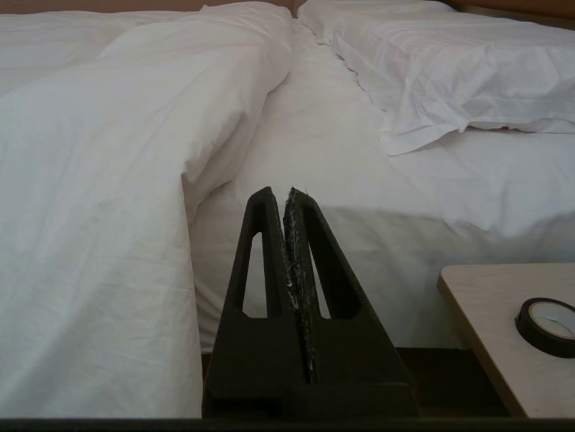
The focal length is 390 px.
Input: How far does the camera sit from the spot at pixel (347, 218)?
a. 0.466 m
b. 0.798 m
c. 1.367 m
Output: a.
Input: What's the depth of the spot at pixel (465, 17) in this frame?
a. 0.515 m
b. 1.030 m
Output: b.
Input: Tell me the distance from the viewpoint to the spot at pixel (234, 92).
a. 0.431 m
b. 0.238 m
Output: a.
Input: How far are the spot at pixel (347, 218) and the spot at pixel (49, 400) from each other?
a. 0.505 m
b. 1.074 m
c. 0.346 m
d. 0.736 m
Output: c.
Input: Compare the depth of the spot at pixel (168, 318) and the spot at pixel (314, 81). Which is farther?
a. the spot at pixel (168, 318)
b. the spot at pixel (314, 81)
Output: b.
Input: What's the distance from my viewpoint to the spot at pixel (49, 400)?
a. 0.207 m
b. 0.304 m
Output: b.
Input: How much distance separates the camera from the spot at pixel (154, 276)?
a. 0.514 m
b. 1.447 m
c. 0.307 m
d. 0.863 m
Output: c.
